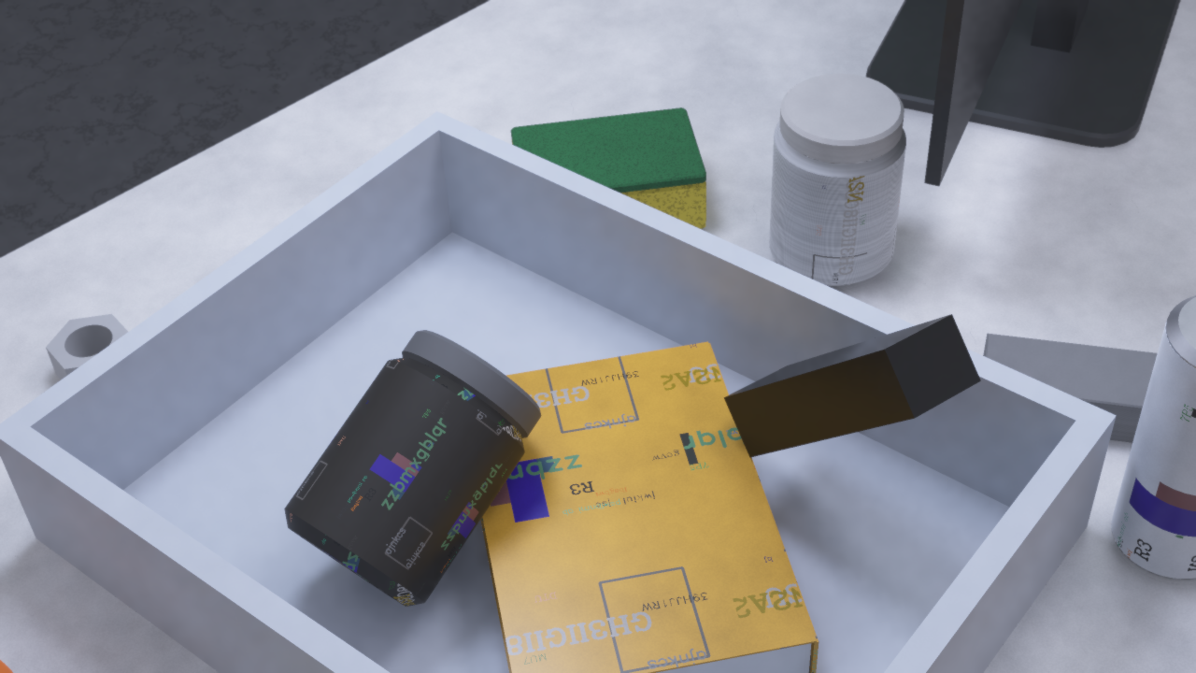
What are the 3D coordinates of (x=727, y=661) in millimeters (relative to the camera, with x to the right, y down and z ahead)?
(54, 135, 666)

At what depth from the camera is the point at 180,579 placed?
669 millimetres

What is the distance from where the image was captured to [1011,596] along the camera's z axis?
676 mm

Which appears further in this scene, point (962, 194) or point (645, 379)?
point (962, 194)

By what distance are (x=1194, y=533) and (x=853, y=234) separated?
24.0cm

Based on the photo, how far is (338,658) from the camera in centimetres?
62.1

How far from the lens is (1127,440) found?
0.79 m

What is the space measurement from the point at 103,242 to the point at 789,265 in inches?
15.64

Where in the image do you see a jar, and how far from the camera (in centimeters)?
(415, 467), 68.0 centimeters

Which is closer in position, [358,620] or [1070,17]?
[358,620]

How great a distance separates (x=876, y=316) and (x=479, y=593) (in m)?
0.23

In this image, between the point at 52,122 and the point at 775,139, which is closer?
the point at 775,139

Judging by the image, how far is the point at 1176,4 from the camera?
3.464 feet

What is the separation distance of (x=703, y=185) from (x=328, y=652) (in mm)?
381

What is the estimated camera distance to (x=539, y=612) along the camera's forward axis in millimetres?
681

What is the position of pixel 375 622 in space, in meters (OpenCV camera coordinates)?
(-0.101, 0.129, 0.722)

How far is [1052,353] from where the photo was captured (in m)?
0.80

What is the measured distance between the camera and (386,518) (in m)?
0.68
